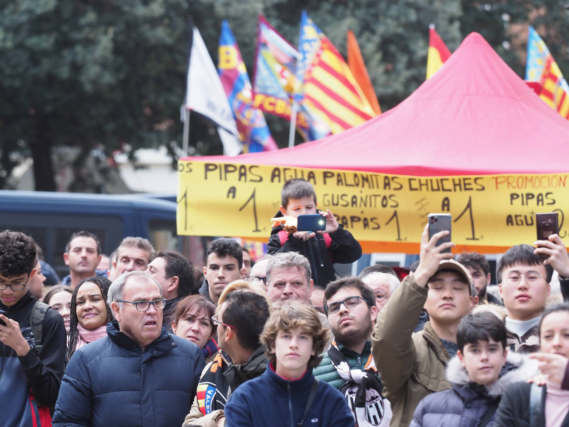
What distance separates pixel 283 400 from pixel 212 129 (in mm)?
31282

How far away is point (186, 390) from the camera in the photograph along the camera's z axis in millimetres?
8320

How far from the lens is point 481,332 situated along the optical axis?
666cm

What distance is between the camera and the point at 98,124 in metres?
34.8

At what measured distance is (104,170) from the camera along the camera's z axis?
132ft

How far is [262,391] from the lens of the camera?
277 inches

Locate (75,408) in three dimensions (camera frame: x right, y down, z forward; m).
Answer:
(-1.02, 0.95, 7.95)

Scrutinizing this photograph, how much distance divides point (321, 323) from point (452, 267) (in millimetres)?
788

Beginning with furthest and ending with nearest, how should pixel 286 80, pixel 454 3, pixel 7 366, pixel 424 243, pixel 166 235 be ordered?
pixel 454 3, pixel 286 80, pixel 166 235, pixel 7 366, pixel 424 243

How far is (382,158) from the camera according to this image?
12.2 metres

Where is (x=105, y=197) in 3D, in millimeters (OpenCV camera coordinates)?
(-2456, -222, 22312)

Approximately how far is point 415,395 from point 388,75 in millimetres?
30842

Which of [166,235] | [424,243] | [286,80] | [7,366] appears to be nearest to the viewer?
[424,243]

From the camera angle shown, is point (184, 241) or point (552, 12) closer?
point (184, 241)

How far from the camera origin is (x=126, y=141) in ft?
119

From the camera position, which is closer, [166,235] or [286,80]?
[166,235]

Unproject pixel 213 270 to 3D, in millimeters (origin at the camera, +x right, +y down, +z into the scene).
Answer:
(-513, 408, 11664)

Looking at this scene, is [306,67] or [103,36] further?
[103,36]

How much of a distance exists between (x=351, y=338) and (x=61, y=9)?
24.8 m

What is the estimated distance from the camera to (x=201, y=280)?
1293 cm

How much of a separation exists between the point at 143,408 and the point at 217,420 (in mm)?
550

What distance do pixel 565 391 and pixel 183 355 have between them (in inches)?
115

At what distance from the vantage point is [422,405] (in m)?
6.87
